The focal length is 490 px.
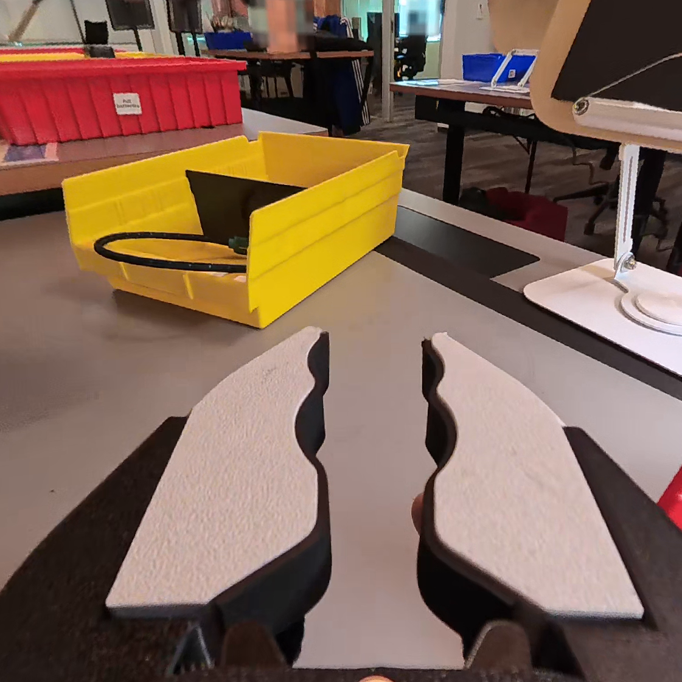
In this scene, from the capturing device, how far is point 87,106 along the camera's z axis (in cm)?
84.8

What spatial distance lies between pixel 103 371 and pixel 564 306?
38.9 cm

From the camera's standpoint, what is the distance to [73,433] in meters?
0.324

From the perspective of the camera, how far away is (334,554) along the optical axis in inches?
9.27

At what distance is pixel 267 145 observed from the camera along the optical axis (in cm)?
65.6

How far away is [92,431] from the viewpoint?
1.065 feet

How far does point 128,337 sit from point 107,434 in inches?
4.86

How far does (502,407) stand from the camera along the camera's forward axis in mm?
96

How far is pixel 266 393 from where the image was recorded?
0.102 meters

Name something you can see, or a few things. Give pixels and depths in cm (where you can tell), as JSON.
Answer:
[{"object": "yellow bin", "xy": [325, 213], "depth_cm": 45.4}, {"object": "black cable", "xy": [156, 257]}]

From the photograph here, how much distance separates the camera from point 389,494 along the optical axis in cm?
26.6

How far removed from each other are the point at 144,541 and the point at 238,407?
32 millimetres

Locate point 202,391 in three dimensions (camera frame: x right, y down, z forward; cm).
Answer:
(-9.6, 3.8, 35.6)

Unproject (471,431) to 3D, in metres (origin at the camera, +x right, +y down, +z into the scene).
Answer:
(0.025, 0.017, 0.090)
